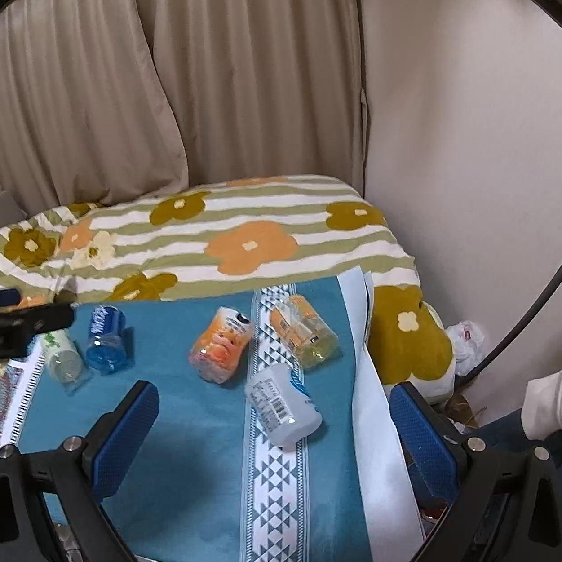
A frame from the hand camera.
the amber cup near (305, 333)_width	0.05 m.
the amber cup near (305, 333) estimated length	0.10 m.
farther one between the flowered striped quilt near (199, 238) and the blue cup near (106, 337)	The flowered striped quilt.
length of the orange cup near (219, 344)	0.09 m.
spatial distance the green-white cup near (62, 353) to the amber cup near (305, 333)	0.35 m.
